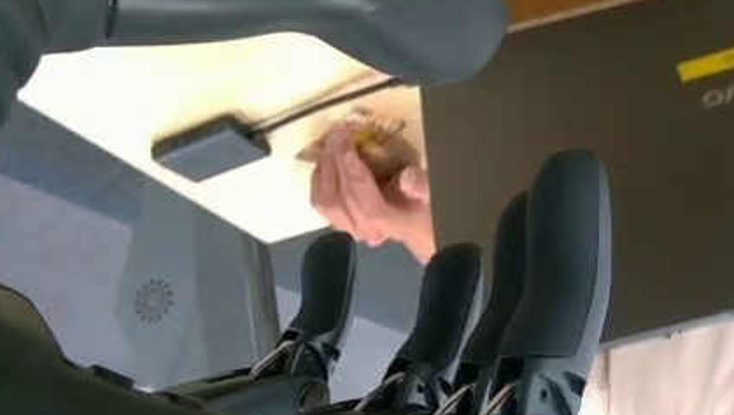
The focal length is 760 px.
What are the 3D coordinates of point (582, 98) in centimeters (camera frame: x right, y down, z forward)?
(11.8, -6.0, 40.6)

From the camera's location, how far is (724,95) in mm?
370

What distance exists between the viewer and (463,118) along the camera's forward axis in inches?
17.09

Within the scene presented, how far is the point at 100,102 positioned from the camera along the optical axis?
0.55 metres

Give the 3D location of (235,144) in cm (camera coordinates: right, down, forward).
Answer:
(-9.4, -4.5, 59.3)

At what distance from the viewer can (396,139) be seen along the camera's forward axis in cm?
62.7

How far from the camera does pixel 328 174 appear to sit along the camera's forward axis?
0.59 metres

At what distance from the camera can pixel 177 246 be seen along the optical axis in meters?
1.72

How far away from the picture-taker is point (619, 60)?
0.41 meters

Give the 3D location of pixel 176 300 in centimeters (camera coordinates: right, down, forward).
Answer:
(-39.1, 19.9, 165.8)

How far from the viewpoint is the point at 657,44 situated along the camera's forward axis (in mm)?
407

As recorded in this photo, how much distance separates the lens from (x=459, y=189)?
406 millimetres
